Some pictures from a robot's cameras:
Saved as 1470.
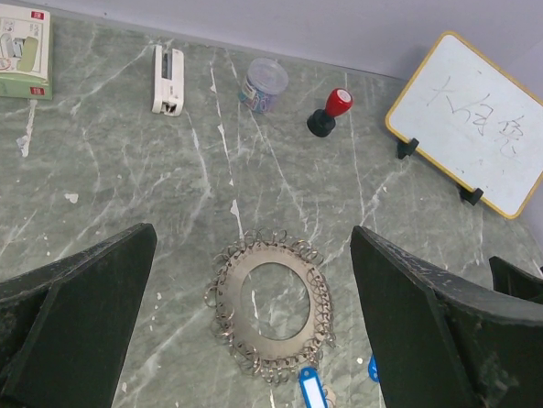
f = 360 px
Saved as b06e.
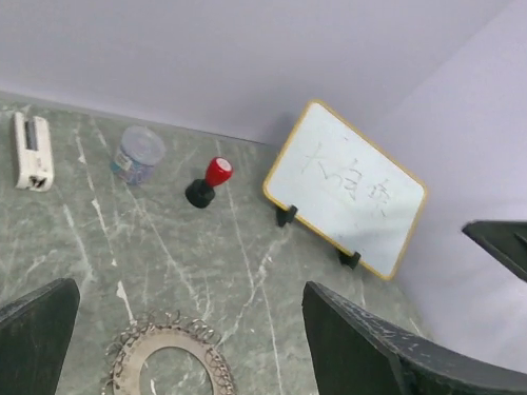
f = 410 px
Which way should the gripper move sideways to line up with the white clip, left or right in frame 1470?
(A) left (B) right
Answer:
(A)
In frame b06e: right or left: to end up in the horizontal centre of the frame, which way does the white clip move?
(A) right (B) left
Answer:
(A)
